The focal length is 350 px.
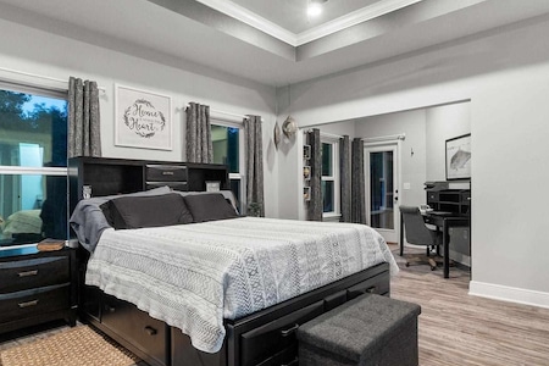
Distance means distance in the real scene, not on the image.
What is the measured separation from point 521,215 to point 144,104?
4044mm

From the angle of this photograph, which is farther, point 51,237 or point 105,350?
point 51,237

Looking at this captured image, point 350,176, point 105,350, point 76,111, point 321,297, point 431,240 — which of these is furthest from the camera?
point 350,176

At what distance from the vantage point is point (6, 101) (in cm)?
328

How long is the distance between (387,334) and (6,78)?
3564 mm

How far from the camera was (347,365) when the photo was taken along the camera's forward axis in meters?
1.66

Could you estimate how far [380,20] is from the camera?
3650 millimetres

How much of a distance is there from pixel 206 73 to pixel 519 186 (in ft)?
12.4

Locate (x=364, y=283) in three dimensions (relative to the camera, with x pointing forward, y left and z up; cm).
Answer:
(249, -65, -72)

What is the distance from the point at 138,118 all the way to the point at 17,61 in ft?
3.64

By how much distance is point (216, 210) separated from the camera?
11.8ft

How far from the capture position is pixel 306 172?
18.6 ft

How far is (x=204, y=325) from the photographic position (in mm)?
1670

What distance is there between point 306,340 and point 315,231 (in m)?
0.82

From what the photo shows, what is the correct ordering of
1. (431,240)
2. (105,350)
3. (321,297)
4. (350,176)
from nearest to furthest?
(321,297), (105,350), (431,240), (350,176)

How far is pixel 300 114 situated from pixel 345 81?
0.87 m

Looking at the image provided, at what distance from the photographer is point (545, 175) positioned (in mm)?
3143

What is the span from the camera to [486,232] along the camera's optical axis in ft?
11.5

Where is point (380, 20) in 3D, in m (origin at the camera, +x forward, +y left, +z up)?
(3.65, -1.10, 1.69)

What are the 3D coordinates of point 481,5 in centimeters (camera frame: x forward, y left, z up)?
(303, -181, 155)

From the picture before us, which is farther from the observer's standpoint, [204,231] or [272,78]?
[272,78]

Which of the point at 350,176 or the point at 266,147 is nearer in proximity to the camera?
the point at 266,147

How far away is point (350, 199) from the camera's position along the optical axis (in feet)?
22.6
